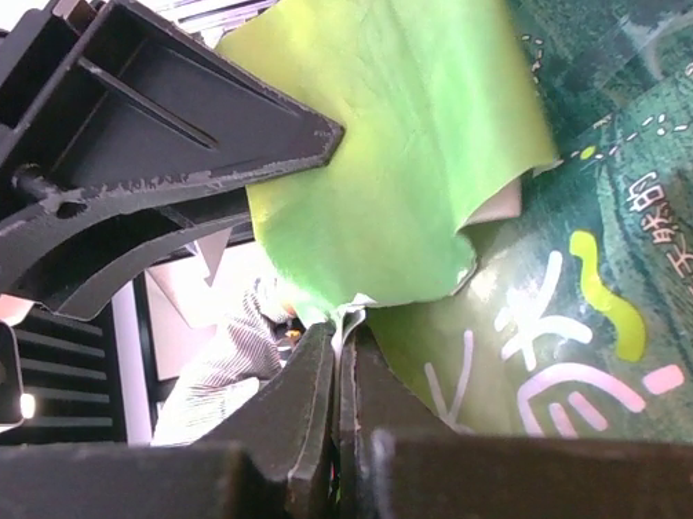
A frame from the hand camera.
Tell me the distance from the viewpoint to the spot at x=353, y=88. Answer in cm. Roughly is fine. Number only.
16
Tell me the distance from the camera to the spot at x=334, y=258. Answer in cm. Roughly is fine. Number only.
15
What depth would a depth sensor at the camera report for the spot at x=371, y=130 in cm? Roughly is fine. Number only.
15
How far is it from the spot at x=422, y=105 over to the spot at x=334, y=258 in cm? Roughly is fine. Number only.
4
